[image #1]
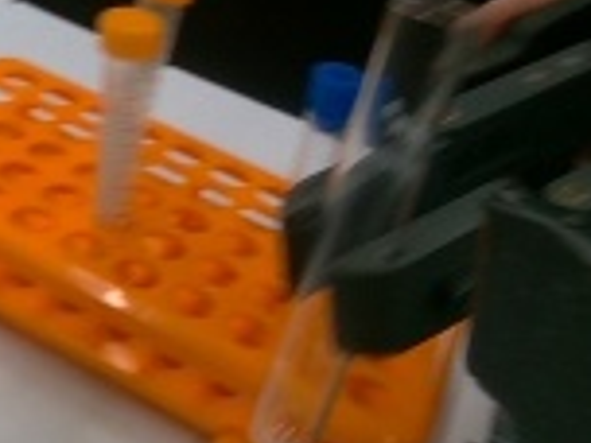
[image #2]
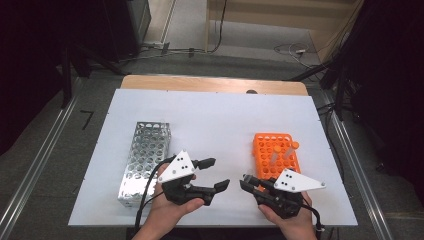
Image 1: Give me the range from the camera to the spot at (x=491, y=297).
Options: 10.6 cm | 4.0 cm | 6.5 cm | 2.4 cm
10.6 cm
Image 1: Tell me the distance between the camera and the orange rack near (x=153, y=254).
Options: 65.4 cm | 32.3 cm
32.3 cm
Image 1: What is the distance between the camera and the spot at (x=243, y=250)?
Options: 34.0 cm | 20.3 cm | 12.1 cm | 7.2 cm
34.0 cm
